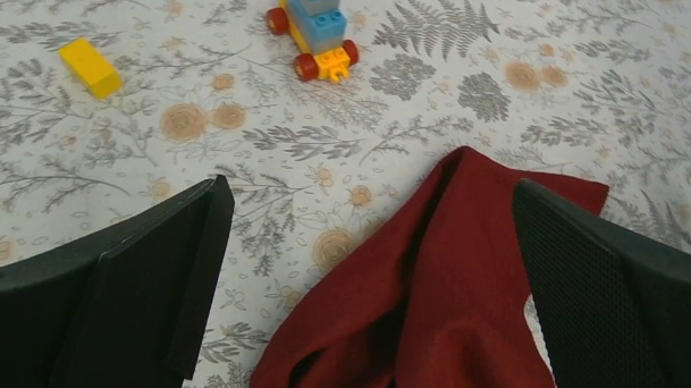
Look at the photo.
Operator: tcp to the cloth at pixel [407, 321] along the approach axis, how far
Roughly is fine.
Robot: 1 in more.
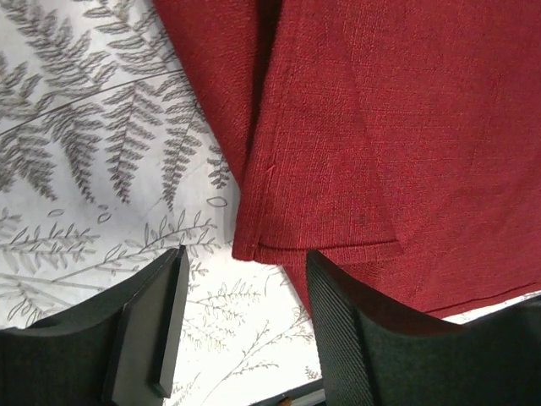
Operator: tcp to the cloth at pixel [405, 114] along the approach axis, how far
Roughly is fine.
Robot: 3 in more.
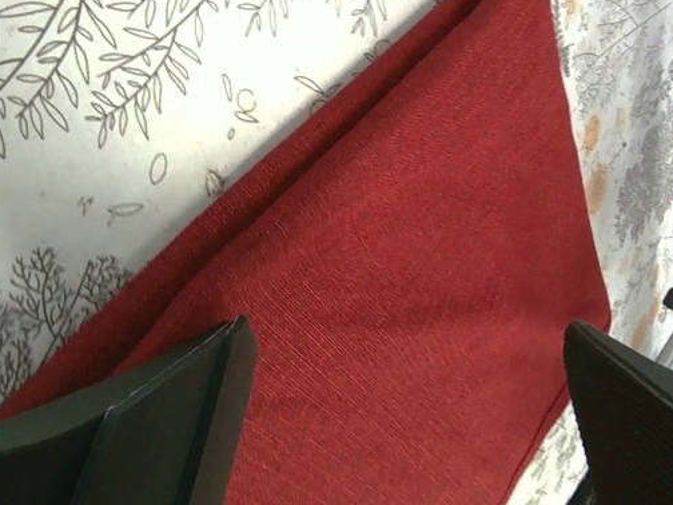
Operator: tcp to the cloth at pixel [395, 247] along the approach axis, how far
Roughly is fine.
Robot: 2 in more.
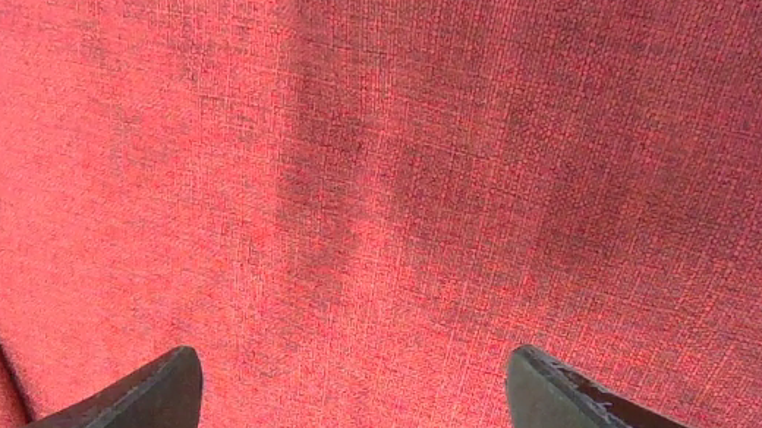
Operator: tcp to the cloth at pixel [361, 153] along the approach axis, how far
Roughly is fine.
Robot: 2 in more.
